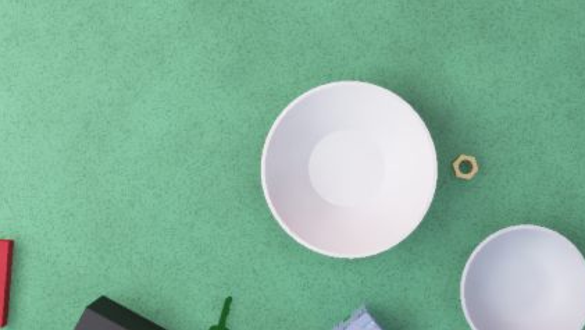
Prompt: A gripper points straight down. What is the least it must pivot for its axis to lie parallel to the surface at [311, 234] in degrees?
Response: 44 deg

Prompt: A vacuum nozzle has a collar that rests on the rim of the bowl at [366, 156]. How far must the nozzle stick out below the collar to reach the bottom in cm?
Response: 3.5 centimeters

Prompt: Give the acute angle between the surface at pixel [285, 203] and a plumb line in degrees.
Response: 45 deg

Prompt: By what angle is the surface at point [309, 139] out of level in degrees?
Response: 41 deg

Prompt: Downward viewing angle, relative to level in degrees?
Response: 88 deg

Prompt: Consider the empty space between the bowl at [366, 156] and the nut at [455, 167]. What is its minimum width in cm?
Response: 3.3 centimeters

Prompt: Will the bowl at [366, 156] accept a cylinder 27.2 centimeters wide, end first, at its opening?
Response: no

